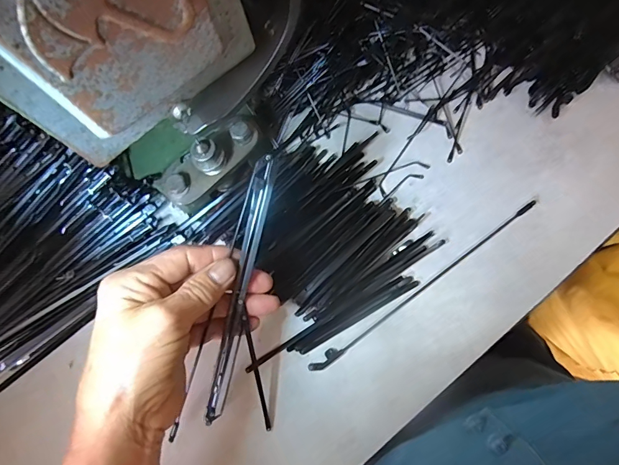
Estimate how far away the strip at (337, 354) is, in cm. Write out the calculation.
Edges: (309, 371), (536, 201)
Real span ≈ 20.7 cm
Span in the image = √((536 − 309)² + (371 − 201)²) = 284 px
Focal length ≈ 410 px
Depth = focal length × real span ÷ span in the image = 410 × 20.7 ÷ 284 = 29.9 cm
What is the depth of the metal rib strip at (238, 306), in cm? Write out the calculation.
Edges: (263, 157), (217, 418)
Real span ≈ 16.8 cm
Span in the image = √((263 − 217)² + (418 − 157)²) = 265 px
Depth = focal length × real span ÷ span in the image = 410 × 16.8 ÷ 265 = 26.0 cm
